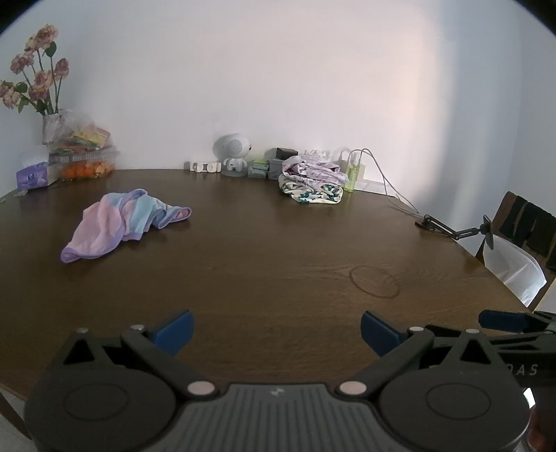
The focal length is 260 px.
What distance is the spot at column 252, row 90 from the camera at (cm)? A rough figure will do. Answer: 71 centimeters.
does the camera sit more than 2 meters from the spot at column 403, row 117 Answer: No.
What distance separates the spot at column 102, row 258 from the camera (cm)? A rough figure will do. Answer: 32 centimeters.
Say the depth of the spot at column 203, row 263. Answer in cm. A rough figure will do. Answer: 34 centimeters.
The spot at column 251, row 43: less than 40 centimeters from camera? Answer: No.
